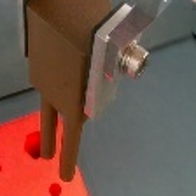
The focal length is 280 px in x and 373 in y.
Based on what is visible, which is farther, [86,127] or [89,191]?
[86,127]

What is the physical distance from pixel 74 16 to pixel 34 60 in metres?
0.03

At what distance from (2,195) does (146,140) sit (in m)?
0.25

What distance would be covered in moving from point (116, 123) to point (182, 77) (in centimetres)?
16.2

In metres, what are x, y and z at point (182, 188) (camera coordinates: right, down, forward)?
(0.128, 0.104, 0.441)

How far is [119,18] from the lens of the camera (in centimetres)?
11.3

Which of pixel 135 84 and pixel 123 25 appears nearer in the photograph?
pixel 123 25

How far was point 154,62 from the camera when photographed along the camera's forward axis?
1.862ft

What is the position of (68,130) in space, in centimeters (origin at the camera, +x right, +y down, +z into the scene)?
(-1.6, 1.3, 15.1)

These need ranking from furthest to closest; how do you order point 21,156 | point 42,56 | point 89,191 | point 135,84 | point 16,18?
point 135,84
point 16,18
point 89,191
point 21,156
point 42,56

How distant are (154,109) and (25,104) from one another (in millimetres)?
227

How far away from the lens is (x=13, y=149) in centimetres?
36.0

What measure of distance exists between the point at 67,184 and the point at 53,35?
25.1cm

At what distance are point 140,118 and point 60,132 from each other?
164 millimetres

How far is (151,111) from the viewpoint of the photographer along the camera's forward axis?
0.51 metres

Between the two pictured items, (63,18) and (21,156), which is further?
(21,156)

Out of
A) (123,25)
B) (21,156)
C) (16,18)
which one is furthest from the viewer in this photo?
(16,18)

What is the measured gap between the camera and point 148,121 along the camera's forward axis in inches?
19.38

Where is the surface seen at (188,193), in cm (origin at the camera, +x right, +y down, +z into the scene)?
(13.4, 10.9, 43.8)

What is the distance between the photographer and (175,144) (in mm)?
479

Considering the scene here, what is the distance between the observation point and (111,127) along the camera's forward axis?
1.551 feet

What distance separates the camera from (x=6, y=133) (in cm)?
36.9

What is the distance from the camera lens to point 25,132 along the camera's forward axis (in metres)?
0.38
